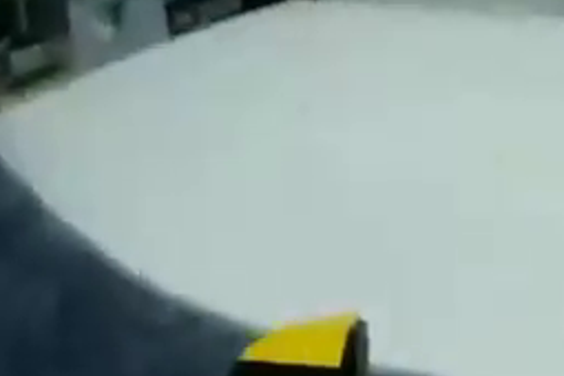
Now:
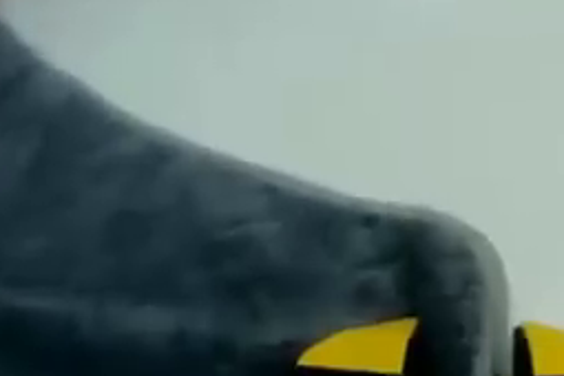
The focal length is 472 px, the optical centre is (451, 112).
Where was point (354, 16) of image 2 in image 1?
[486, 218]
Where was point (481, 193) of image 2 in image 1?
out of view
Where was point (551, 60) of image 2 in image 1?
out of view
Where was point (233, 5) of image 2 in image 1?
[340, 193]
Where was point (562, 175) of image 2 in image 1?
out of view
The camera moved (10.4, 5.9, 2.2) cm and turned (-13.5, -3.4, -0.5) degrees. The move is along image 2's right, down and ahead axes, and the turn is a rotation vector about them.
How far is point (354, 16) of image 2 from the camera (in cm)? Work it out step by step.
Same point in image 1: (486, 218)
Lens distortion: small
With the camera's turn undone = (486, 218) rotated by (13.5, 3.4, 0.5) degrees = (513, 106)
Disparity in x = 513 - 354 = 159 px
Pixels from centre = 513 - 451 = 62 px
Depth = (focal length * move right - pixels from centre * move ahead) / disparity = (472 * 10.4 - 62 * 2.2) / 159 = (4908.8 - 136.4) / 159 = 4772.4 / 159 = 30.0 cm
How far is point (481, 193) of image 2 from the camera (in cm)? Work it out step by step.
Same point in image 1: out of view, so can't triangulate
Estimated depth: about 17.1 cm
